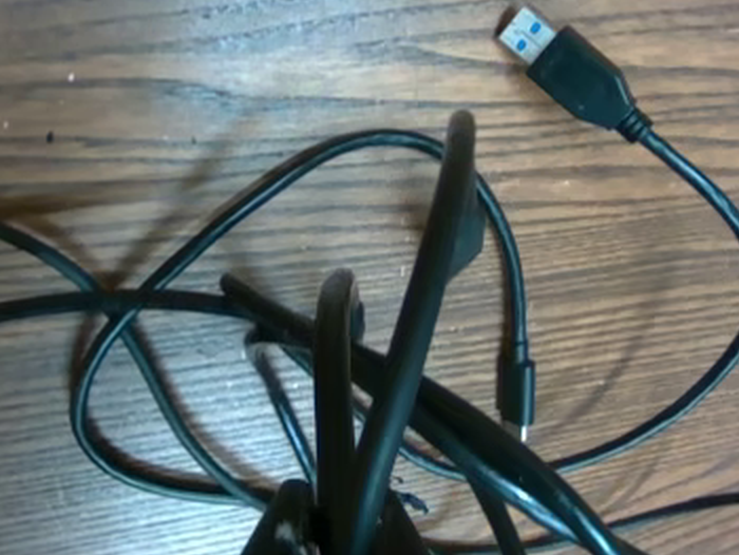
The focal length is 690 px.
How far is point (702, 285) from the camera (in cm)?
24.3
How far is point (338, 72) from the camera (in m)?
0.18
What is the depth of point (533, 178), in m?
0.21
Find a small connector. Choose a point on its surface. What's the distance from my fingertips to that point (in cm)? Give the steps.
Where the fingertips would meet: at (345, 520), depth ≈ 9.5 cm
Small connector: at (573, 72), depth ≈ 19.4 cm
Forward = object depth − fingertip depth = 19.4 − 9.5 = 9.9 cm
Right of the fingertips ≈ 6.4 cm
Down from the fingertips ≈ -9.2 cm
Straight-line distance = √(forward² + right² + down²) = √(9.9² + 6.4² + (-9.2)²) = 15.0 cm
